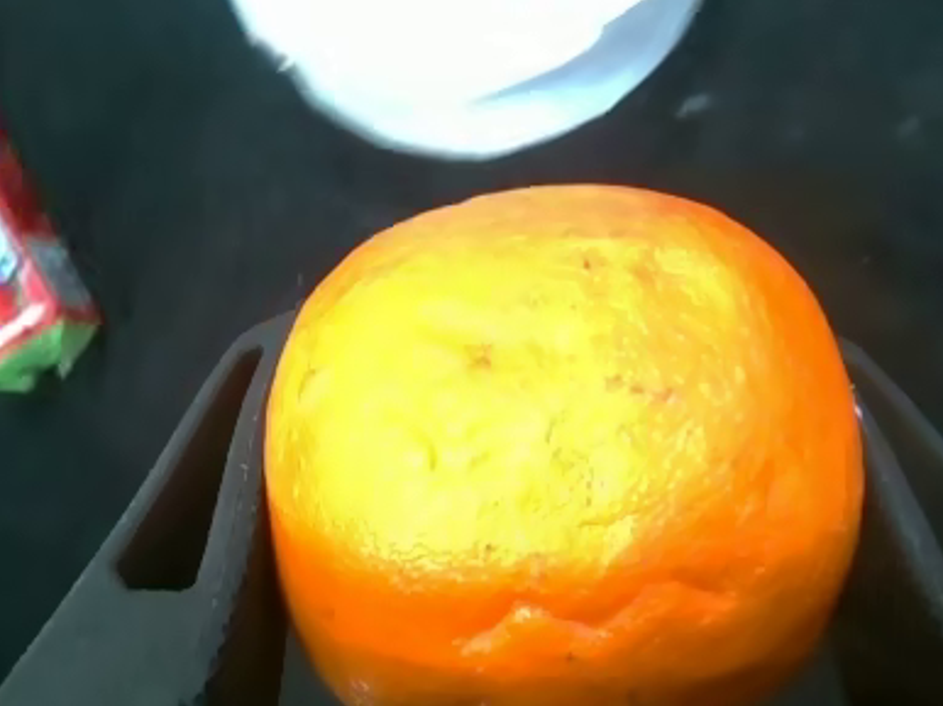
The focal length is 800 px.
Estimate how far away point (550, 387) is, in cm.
7.1
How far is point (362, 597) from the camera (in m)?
0.074
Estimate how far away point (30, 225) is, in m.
0.179
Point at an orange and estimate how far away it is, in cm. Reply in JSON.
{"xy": [565, 448], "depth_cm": 6.9}
